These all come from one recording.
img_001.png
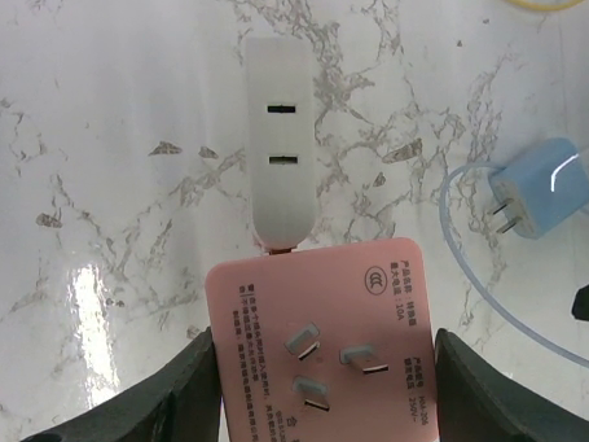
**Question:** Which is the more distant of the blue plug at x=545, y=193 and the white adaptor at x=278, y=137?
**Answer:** blue plug

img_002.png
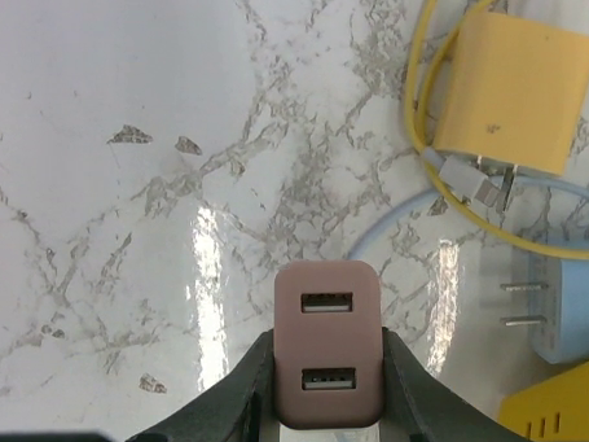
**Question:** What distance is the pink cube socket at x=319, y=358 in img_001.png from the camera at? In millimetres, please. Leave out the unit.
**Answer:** 136

